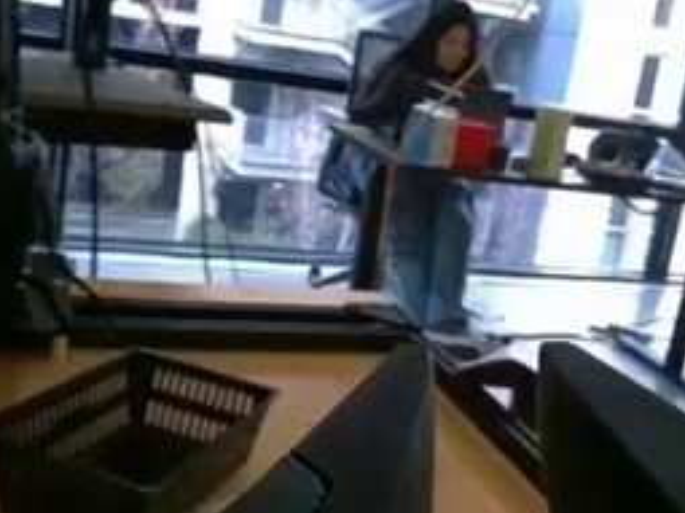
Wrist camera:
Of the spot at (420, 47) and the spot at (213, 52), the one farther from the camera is the spot at (213, 52).
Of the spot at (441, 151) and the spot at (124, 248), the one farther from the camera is the spot at (124, 248).
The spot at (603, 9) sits 3.86 meters from the camera.
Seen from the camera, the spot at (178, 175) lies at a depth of 3.52 meters.
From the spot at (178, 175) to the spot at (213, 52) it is 0.51 meters.
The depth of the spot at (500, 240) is 3.85 meters.
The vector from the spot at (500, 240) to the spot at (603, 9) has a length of 1.16 meters.
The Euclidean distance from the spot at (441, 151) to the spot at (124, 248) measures 1.62 meters.
